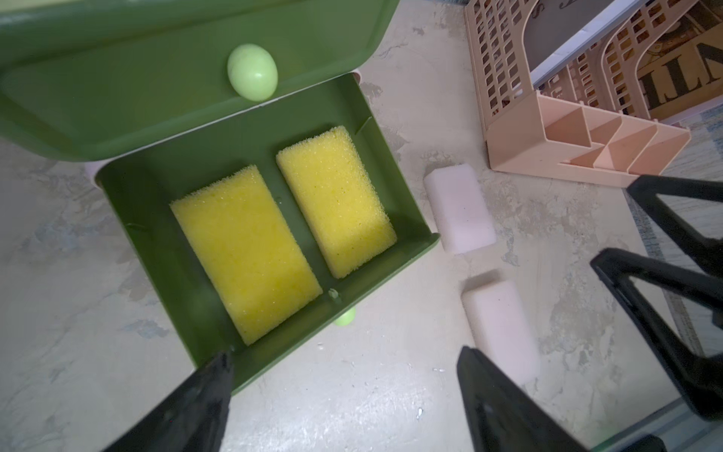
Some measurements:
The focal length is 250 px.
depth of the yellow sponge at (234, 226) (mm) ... 194
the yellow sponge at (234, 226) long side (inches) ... 4.4
